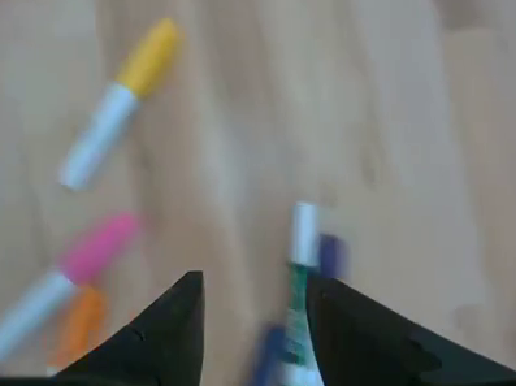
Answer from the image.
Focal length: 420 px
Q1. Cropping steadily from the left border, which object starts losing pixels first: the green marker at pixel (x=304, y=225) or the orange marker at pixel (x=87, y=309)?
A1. the orange marker

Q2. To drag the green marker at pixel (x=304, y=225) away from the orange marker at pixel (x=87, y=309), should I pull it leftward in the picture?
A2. no

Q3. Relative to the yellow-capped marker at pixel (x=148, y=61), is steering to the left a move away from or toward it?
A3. toward

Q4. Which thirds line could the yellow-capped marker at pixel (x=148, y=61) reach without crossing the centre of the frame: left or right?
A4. left

